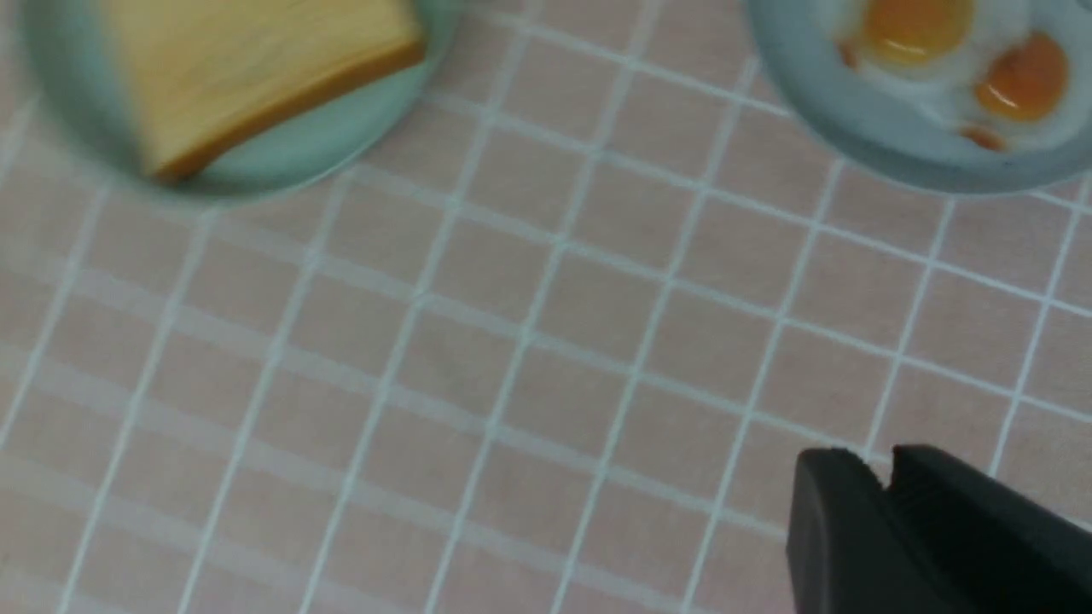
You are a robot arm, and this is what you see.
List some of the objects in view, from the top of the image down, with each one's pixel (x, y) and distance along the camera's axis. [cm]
green plate: [65, 44], 33.6 cm
fried egg: [910, 50], 31.6 cm
bread slice: [203, 78], 31.9 cm
fried egg: [1036, 94], 31.5 cm
green plate: [881, 133], 32.1 cm

